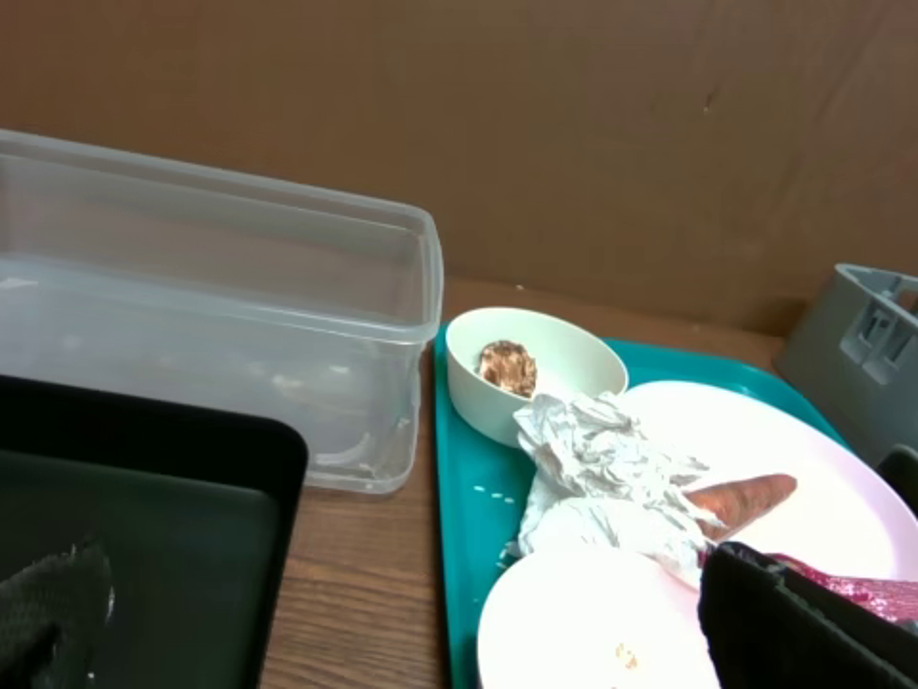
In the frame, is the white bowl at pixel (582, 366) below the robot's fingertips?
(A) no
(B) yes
A
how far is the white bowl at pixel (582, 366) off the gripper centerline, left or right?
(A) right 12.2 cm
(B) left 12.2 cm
A
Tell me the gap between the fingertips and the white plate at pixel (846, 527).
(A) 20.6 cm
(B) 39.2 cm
B
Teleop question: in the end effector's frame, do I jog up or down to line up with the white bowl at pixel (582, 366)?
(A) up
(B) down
B
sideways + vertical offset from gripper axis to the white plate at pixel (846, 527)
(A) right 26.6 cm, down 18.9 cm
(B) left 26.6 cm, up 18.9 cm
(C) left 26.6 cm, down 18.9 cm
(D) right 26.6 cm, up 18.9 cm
A
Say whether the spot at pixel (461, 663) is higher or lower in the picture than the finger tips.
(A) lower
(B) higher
A
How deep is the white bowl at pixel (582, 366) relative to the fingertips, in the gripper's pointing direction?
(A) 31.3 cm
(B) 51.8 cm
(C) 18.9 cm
A
